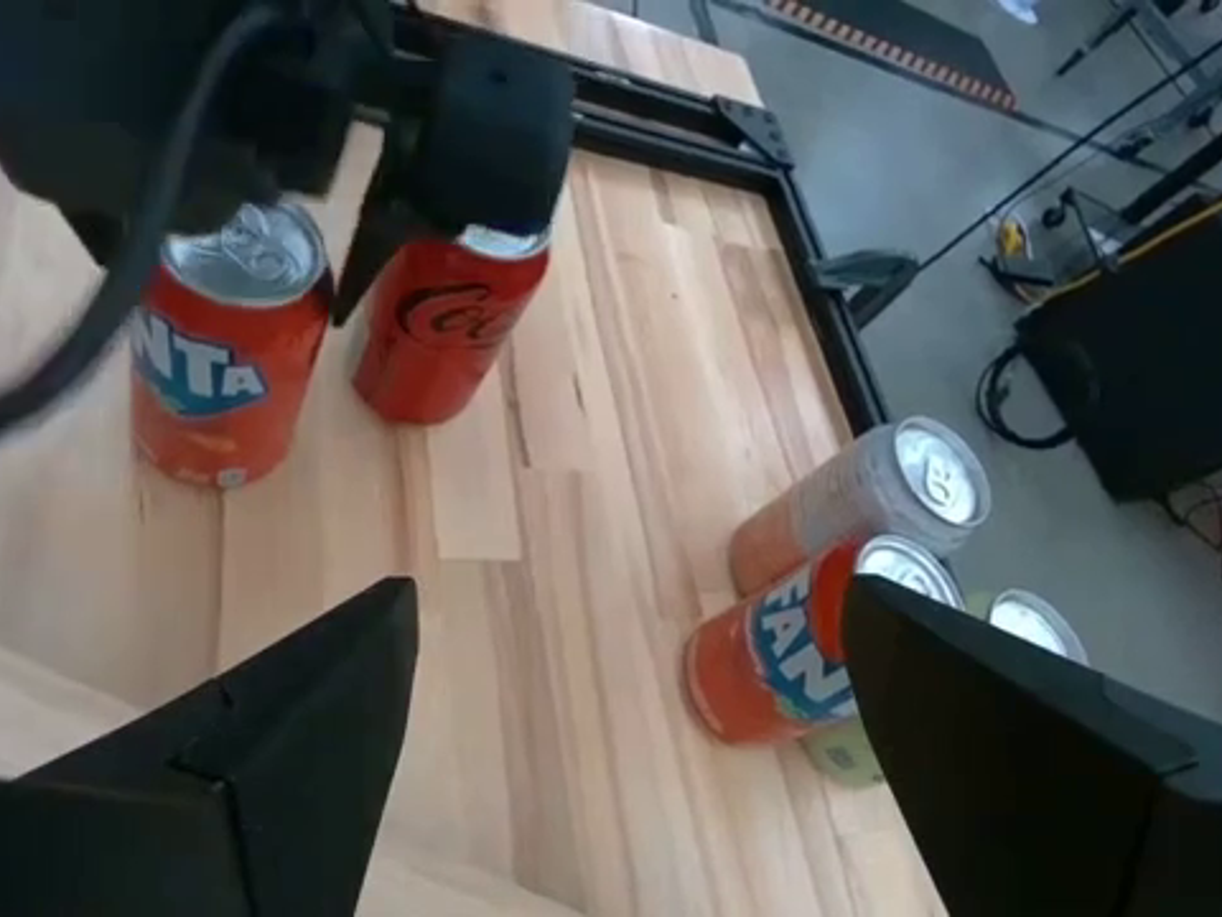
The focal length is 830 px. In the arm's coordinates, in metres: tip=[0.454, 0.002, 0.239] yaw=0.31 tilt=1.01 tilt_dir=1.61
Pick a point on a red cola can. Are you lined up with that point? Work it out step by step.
Red cola can: at (446, 322)
Spot straight below the gripper: (321, 870)
Error right in the picture ≈ 0.004 m
Error up in the picture ≈ 0.191 m
Picture right, in the arm's axes = (cos(yaw), sin(yaw)) = (cos(0.31), sin(0.31)) = (0.952, 0.305)
Picture up, in the arm's axes = (-sin(yaw), cos(yaw)) = (-0.305, 0.952)
Move = error right · picture right + error up · picture up = 0.004 · (0.952, 0.305) + 0.191 · (-0.305, 0.952) = (-0.054, 0.183) m
New position = tip + move = (0.454, 0.002) + (-0.054, 0.183) = (0.400, 0.185) m
Length of the move = √((-0.054)² + 0.183²) = 0.191 m
Lined up (within 0.02 m)? 0.191 ≥ 0.02, so no
